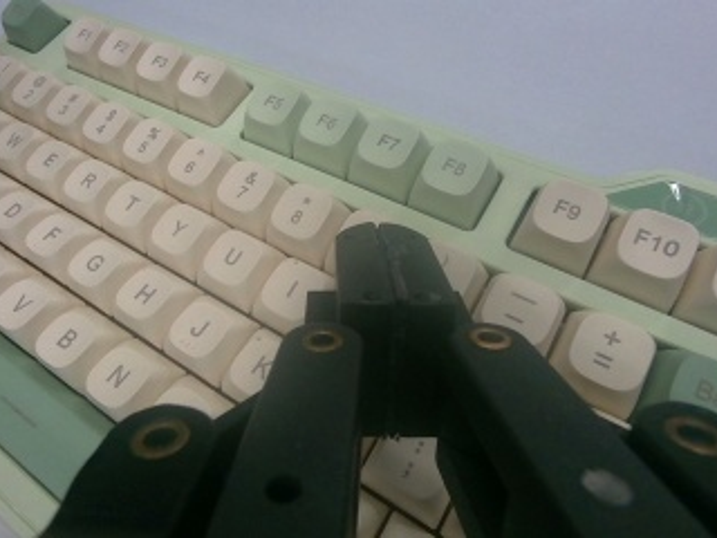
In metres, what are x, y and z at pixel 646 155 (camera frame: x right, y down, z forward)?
(0.098, -0.038, 0.168)

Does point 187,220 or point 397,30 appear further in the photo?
point 397,30

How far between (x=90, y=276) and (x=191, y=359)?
39mm

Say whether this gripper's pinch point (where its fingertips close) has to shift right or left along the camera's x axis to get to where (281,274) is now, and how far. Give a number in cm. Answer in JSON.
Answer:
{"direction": "left", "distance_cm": 2.4}

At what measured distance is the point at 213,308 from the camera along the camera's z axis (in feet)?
0.38

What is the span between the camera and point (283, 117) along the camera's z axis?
137 millimetres

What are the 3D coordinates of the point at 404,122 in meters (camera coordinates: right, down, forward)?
(0.012, -0.039, 0.129)

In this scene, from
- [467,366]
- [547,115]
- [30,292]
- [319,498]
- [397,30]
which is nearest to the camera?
[319,498]

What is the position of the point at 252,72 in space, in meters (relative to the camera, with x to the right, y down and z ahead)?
(-0.035, -0.064, 0.157)

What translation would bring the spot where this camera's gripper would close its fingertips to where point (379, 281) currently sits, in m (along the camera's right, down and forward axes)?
(-0.001, -0.004, -0.030)

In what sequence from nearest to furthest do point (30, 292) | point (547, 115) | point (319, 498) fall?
1. point (319, 498)
2. point (30, 292)
3. point (547, 115)

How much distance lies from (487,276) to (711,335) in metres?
0.05

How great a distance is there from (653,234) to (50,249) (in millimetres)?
149

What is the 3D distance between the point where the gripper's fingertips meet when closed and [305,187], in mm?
36

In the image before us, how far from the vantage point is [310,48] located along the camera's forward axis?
0.21 metres

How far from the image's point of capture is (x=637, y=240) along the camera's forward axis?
0.11m

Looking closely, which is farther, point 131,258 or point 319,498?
point 131,258

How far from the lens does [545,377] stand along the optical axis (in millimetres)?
64

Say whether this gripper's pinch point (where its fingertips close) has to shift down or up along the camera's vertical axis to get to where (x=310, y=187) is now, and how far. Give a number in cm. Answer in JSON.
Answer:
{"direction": "up", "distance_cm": 2.8}

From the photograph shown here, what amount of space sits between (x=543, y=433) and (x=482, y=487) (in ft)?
0.05

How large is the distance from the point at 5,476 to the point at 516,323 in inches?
4.70

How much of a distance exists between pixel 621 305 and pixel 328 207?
0.07m

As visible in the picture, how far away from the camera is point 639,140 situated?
171mm

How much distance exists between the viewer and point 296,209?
12.3 cm

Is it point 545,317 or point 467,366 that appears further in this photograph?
point 545,317

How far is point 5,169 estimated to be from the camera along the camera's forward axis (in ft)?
0.50

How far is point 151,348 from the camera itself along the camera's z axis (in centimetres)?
11.9
